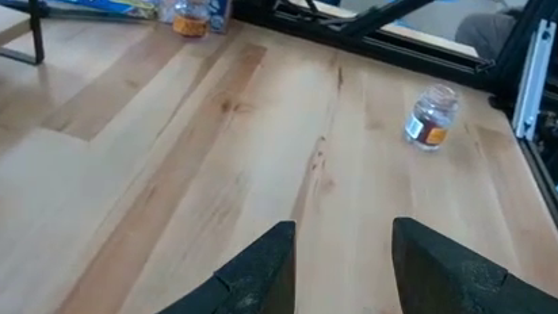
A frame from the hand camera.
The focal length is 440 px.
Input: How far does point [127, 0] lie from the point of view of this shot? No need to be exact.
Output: 0.54 m.
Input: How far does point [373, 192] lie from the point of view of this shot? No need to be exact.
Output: 0.37 m.
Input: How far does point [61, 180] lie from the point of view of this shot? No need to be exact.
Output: 0.31 m.
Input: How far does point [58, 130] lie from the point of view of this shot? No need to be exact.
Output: 0.35 m.
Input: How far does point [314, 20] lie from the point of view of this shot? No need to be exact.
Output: 0.61 m.
